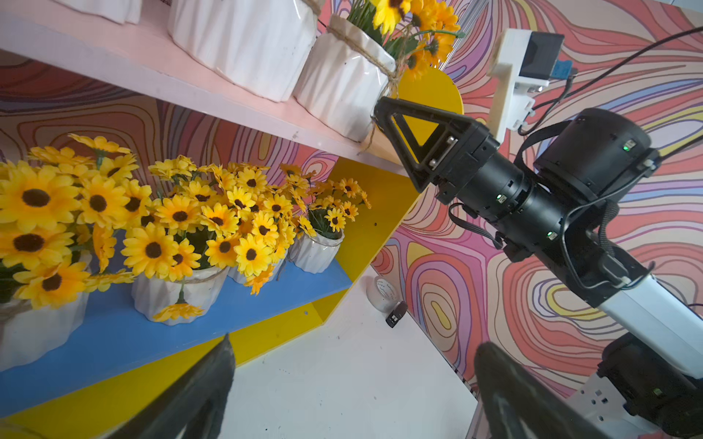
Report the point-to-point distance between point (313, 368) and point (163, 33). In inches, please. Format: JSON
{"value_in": 20.3}

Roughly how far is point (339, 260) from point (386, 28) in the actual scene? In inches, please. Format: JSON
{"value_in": 17.1}

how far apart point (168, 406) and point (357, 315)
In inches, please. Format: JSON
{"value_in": 25.1}

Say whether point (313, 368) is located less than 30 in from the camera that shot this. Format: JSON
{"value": true}

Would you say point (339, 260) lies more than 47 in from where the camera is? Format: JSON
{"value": false}

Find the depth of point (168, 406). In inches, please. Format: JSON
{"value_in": 2.5}

